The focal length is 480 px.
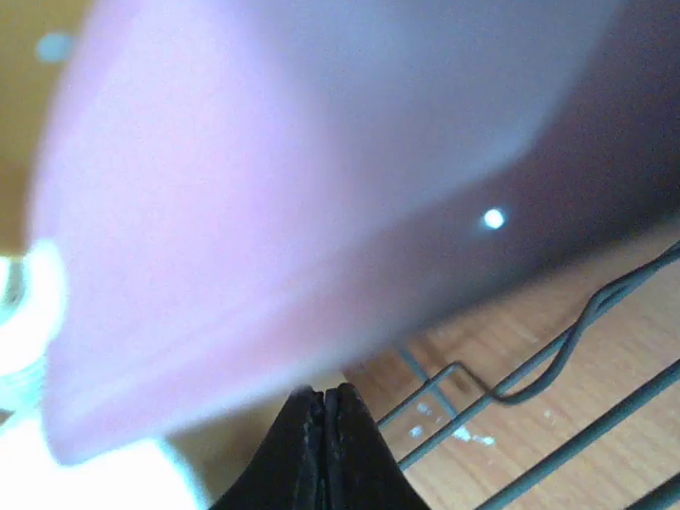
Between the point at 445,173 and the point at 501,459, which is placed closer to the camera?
the point at 445,173

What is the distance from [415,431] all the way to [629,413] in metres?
0.076

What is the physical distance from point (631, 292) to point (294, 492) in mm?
166

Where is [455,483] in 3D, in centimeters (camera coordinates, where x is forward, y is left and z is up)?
(18.4, -4.4, -8.6)

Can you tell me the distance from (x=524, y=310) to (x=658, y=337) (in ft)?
0.151

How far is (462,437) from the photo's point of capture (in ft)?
0.605

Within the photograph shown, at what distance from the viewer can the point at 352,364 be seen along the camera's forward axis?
0.191 m

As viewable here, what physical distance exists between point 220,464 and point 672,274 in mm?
187

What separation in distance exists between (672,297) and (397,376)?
0.103 meters

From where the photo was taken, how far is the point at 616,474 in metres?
0.175

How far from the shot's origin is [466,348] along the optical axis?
18.6cm

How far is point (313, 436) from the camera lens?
0.072 m

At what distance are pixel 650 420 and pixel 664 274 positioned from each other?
0.171ft

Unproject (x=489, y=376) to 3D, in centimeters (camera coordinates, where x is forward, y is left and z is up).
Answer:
(18.4, -5.7, -4.6)

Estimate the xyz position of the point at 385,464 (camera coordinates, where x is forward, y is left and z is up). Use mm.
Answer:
(62, -6, -27)

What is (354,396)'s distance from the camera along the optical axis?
84mm

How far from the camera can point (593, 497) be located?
0.176m

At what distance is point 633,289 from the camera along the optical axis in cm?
17.8

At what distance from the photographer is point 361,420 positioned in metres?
0.075
